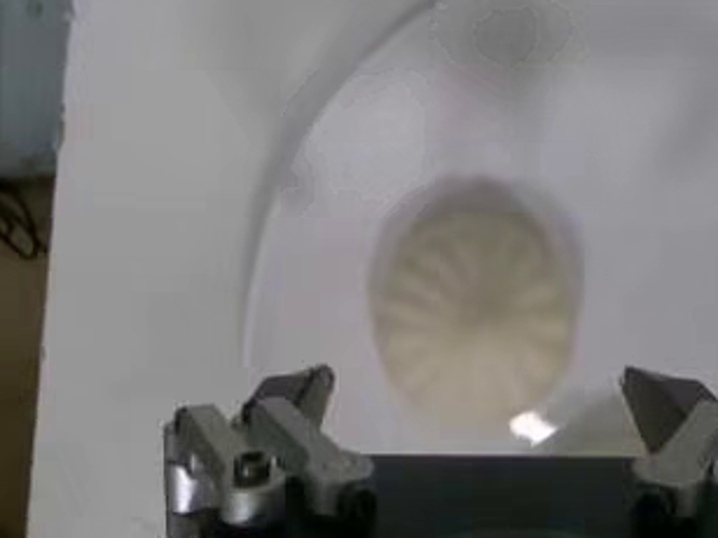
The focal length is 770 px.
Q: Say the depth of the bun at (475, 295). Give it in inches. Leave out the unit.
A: 10.7
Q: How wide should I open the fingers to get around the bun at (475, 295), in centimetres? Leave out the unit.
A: 7.9
